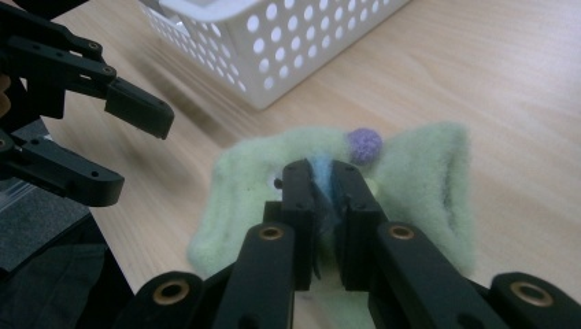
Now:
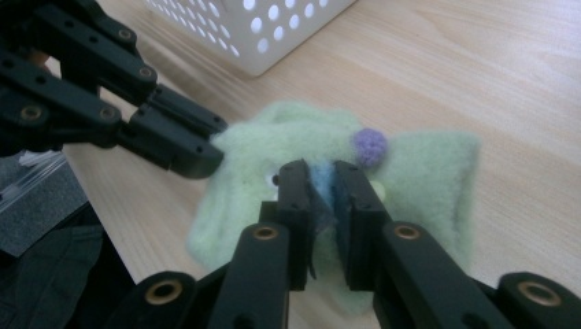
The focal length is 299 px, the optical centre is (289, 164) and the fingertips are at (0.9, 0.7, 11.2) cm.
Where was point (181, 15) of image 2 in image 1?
[191, 48]
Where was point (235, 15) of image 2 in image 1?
[244, 56]
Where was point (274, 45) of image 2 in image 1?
[279, 82]
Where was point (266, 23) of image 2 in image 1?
[273, 63]
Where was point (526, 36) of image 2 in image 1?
[508, 85]
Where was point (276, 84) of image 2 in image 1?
[279, 118]
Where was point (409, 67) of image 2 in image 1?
[403, 109]
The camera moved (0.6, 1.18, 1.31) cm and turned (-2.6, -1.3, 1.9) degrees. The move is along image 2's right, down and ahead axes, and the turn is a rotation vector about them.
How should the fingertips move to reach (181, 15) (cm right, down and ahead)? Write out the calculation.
Match in image 1: (191, 48)
Lens distortion: small
With the camera's turn undone = (191, 48) rotated by (2.6, 1.3, -1.9) degrees = (193, 36)
Disparity in y = 36 - 15 = 21 px
Pixels from centre = 36 - 164 = -128 px
Depth = (focal length × move down - pixels from centre × move ahead) / disparity = (299 × 1.18 - (-128) × 1.31) / 21 = (352.82 - (-167.68)) / 21 = 520.5 / 21 = 24.8 cm
Right of the camera = (x - centre x) × depth / focal length = (181 - 289) × 24.8 / 299 = -9.0 cm
Down from the camera = (y - centre y) × depth / focal length = (15 - 164) × 24.8 / 299 = -12.4 cm
Offset = (right, down, depth) - fingertips = (-9.0, -12.4, 24.8) - (0.9, 0.7, 11.2) = (-9.9, -13.1, 13.6) cm
Would closing now pinch that exact spot? no
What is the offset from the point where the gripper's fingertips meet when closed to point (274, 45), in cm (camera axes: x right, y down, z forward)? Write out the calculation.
Match in image 1: (279, 82)
Lens distortion: small
With the camera's turn undone = (279, 82) rotated by (2.6, 1.3, -1.9) degrees = (283, 68)
Disparity in y = 68 - 45 = 23 px
Pixels from centre = 68 - 164 = -96 px
Depth = (focal length × move down - pixels from centre × move ahead) / disparity = (299 × 1.18 - (-96) × 1.31) / 23 = (352.82 - (-125.76)) / 23 = 478.58 / 23 = 20.8 cm
Right of the camera = (x - centre x) × depth / focal length = (274 - 289) × 20.8 / 299 = -1.0 cm
Down from the camera = (y - centre y) × depth / focal length = (45 - 164) × 20.8 / 299 = -8.3 cm
Offset = (right, down, depth) - fingertips = (-1.0, -8.3, 20.8) - (0.9, 0.7, 11.2) = (-1.9, -9.0, 9.6) cm
Would closing now pinch that exact spot? no
